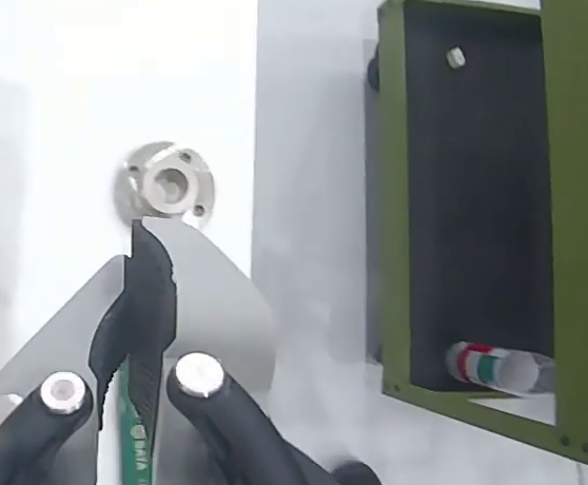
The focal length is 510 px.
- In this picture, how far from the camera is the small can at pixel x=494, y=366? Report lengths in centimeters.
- 83.0 centimetres
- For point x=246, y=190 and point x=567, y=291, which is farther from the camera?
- Point x=567, y=291
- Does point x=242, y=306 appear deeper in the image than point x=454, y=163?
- Nope
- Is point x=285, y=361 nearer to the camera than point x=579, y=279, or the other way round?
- Point x=579, y=279
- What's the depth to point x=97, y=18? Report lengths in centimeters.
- 27.1 centimetres
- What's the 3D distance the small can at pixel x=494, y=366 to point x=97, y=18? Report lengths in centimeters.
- 75.0 centimetres
